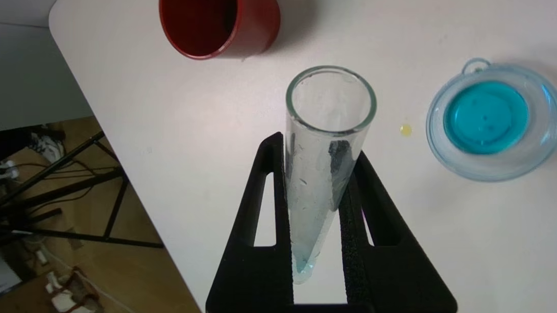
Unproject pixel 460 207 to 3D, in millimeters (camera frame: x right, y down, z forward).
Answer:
(169, 47, 303)

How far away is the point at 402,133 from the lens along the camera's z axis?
12.23 inches

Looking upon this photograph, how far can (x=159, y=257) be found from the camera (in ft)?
5.52

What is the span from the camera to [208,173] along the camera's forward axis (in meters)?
0.42

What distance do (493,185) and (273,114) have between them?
22.1cm

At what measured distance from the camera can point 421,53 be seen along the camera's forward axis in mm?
288

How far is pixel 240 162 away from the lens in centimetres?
39.5

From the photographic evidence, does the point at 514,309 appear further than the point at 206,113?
No

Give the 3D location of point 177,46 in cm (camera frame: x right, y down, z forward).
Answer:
(-8.7, -9.5, 28.4)

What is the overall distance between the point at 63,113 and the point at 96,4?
542 mm

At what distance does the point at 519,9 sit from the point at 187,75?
1.087 ft

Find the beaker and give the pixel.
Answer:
[494, 122]

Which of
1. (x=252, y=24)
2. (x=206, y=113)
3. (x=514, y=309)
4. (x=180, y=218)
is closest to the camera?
(x=252, y=24)

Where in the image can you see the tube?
(316, 194)

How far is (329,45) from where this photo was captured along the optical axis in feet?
1.05

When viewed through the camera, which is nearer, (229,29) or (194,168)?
(229,29)

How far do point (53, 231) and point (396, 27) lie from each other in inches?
55.46

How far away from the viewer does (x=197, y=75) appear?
1.285 ft

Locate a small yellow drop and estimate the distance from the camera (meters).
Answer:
(405, 129), 0.309 meters

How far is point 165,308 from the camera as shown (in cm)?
174.8
